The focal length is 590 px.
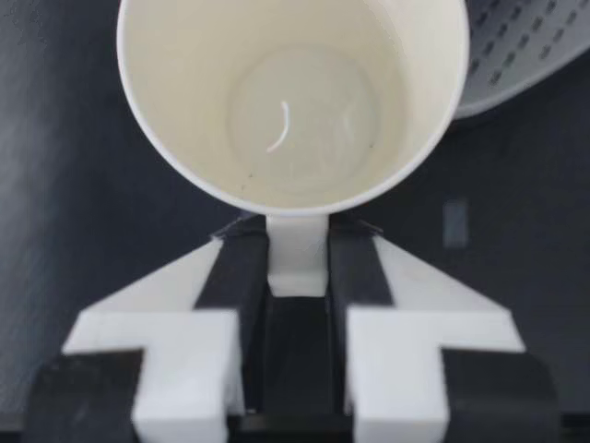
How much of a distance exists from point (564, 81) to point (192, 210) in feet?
0.57

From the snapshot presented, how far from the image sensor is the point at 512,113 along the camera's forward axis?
10.26 inches

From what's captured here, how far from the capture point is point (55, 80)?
0.27m

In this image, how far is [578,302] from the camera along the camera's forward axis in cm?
25.6

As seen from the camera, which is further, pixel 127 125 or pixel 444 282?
pixel 127 125

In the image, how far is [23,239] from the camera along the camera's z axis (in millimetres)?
262

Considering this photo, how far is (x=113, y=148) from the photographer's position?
0.26 m

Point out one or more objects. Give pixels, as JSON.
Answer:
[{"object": "pale handle", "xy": [298, 249]}]

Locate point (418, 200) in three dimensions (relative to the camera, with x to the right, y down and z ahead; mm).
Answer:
(56, -13, 260)

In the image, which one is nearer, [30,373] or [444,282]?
[444,282]

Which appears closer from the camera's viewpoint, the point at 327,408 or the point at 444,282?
the point at 444,282

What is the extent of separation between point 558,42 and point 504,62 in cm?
2.2

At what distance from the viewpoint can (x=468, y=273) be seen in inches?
10.14

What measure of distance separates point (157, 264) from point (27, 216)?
0.206 feet

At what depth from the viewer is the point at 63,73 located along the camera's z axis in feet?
0.87

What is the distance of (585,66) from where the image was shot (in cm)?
26.0

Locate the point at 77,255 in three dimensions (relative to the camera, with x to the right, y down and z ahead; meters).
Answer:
(-0.095, 0.011, 0.261)

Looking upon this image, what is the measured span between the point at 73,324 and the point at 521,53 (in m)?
0.22
